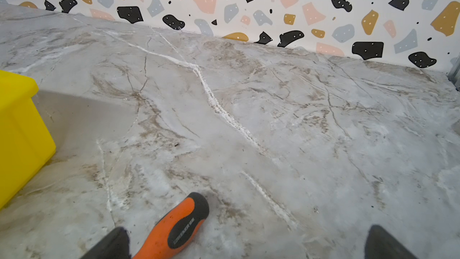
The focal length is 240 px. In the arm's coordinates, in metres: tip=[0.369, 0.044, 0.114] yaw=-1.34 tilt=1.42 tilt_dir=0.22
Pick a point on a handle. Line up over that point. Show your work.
Handle: at (170, 241)
Where the gripper would land: below the picture
Offset right in the picture ≈ -0.049 m
Offset up in the picture ≈ 0.036 m
Picture right, in the arm's axes = (cos(yaw), sin(yaw)) = (cos(-1.34), sin(-1.34)) = (0.229, -0.973)
Picture up, in the arm's axes = (-sin(yaw), cos(yaw)) = (0.973, 0.229)
Move = offset right × picture right + offset up × picture up = -0.049 × (0.229, -0.973) + 0.036 × (0.973, 0.229) = (0.024, 0.056) m
Target = tip + move = (0.369, 0.044) + (0.024, 0.056) = (0.393, 0.100) m
Distance to move = √(0.024² + 0.056²) = 0.061 m
Already lined up (within 0.02 m)? 0.061 ≥ 0.02, so no
